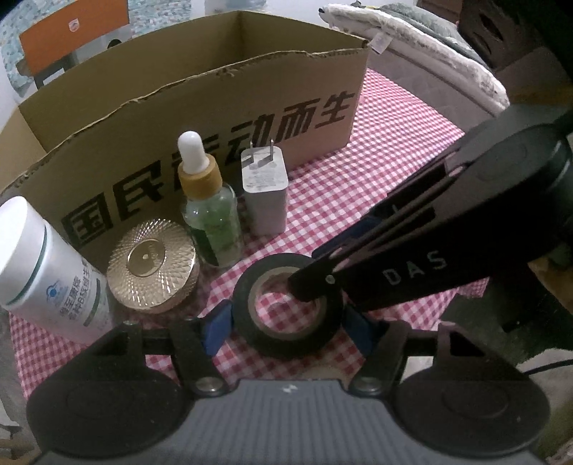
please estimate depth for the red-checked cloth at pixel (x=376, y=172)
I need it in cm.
It's roughly 22.7 cm from the lens.
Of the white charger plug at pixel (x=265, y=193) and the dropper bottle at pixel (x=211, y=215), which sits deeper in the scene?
The farther one is the white charger plug.
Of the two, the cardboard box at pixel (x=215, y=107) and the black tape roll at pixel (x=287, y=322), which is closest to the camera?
The cardboard box is nearer the lens.
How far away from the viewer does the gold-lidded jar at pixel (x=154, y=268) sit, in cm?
Approximately 12.4 cm.
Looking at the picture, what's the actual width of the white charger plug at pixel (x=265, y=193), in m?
Best guess: 0.026 m.
